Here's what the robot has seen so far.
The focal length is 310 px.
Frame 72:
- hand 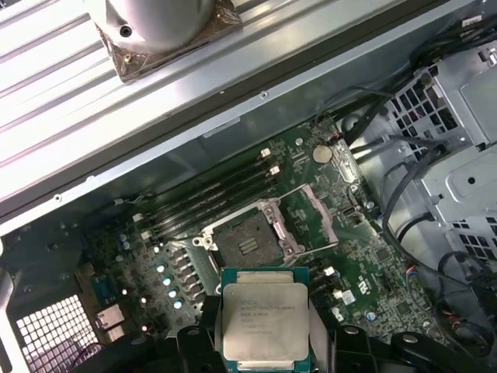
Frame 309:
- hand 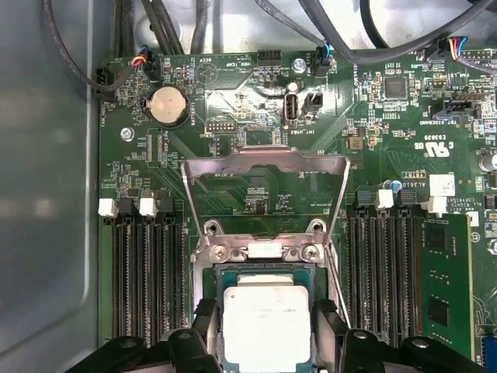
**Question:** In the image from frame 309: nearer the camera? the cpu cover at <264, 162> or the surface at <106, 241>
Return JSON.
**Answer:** {"value": "cpu cover at <264, 162>"}

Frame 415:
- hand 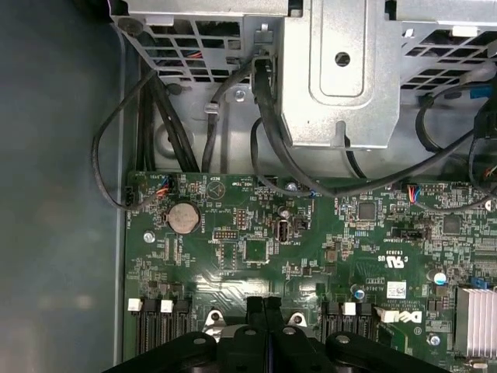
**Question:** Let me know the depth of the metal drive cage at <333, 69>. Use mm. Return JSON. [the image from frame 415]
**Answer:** {"value_mm": 124}

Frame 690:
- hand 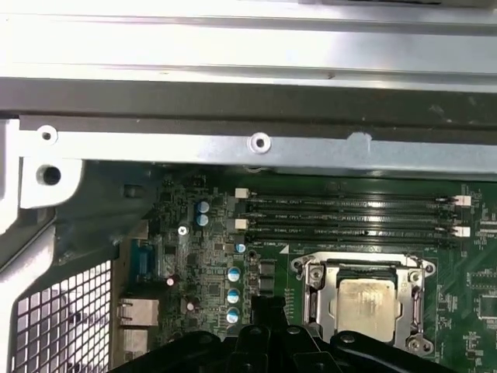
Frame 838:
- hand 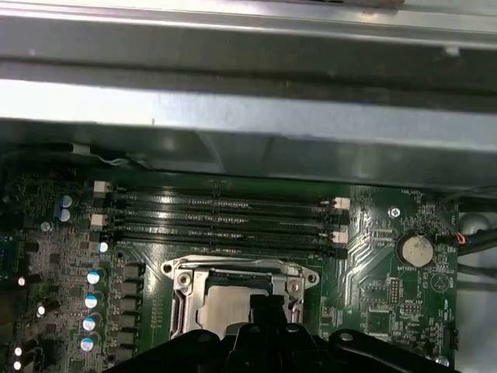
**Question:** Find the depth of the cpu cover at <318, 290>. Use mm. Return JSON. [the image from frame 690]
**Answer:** {"value_mm": 213}

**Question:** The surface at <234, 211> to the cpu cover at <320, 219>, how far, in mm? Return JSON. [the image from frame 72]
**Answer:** {"value_mm": 91}

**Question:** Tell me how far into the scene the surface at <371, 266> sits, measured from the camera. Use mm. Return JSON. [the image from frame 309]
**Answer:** {"value_mm": 158}

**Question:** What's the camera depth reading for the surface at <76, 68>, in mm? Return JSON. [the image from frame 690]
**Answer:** {"value_mm": 244}

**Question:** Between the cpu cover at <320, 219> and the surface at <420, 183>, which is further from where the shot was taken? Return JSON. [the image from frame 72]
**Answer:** {"value": "cpu cover at <320, 219>"}

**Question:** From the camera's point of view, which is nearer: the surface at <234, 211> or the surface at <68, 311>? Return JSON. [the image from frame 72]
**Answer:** {"value": "surface at <68, 311>"}

